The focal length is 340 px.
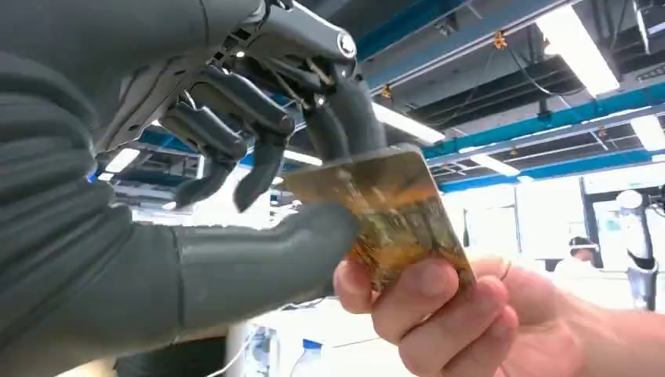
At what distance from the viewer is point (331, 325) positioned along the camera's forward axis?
386mm

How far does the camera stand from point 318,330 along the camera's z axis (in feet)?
1.289

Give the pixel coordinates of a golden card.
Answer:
(393,213)
